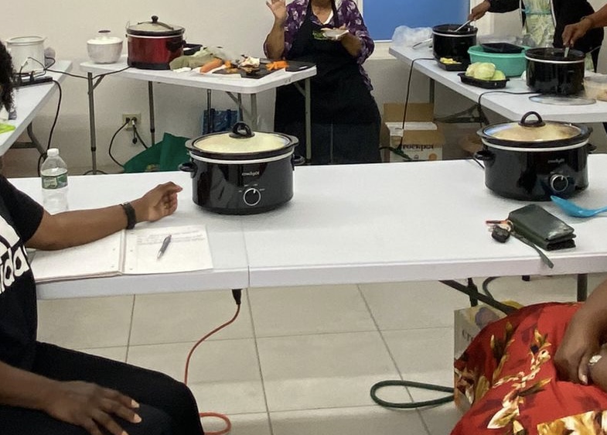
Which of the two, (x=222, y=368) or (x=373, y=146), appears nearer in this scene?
(x=222, y=368)

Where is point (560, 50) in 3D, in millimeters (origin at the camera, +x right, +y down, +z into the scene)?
(907, -587, 3871)

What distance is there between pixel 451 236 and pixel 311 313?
1606mm

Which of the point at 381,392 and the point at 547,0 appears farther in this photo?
the point at 547,0

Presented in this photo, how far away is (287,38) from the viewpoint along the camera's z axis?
17.4 feet

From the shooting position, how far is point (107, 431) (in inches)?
69.7

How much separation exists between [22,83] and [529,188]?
9.42 ft

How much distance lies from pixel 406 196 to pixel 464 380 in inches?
17.6

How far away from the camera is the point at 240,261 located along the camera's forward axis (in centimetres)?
205

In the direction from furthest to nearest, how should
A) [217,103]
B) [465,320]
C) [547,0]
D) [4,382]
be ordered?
[217,103] → [547,0] → [465,320] → [4,382]

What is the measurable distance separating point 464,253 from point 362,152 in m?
3.23

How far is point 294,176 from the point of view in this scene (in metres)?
2.75

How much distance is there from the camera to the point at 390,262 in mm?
2031

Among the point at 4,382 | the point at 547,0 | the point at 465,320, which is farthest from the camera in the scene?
the point at 547,0

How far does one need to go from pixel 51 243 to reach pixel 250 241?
15.9 inches

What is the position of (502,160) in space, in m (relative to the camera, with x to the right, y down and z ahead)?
(0.44, -0.12, 2.40)

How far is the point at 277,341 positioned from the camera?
348 centimetres

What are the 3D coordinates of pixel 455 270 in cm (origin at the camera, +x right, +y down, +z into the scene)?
(29, 10, 203)

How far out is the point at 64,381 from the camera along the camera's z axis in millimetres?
1868

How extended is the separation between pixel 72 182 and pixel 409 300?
1.49 metres

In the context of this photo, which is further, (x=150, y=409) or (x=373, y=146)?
(x=373, y=146)

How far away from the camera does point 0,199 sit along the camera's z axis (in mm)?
2000

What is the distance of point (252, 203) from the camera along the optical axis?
91.5 inches
